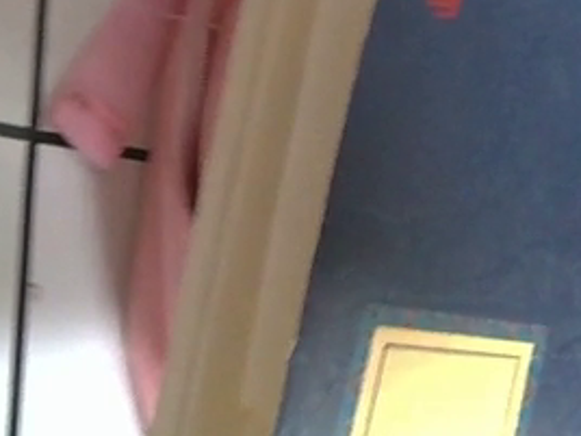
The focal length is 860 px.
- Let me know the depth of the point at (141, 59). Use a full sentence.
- The point at (141, 59) lies at roughly 0.275 m from the camera.
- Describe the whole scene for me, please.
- A blurry close-up with a blue surface filling the right side, carrying a yellow framed rectangle near the bottom and a bit of red at the top. A cream-coloured band runs diagonally along its left edge, possibly the side of a book. Further left there's something soft and pink over white tiles with dark lines between them.
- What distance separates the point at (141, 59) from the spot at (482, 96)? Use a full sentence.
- The 3D distance between the point at (141, 59) and the spot at (482, 96) comes to 0.189 m.
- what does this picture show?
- A blurred close-up of a blue, cream-edged item that may be a book, next to something pink, with white tiles behind.
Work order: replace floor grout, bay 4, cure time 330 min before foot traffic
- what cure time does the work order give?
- 330 min
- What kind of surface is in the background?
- White tiles with dark grout lines.
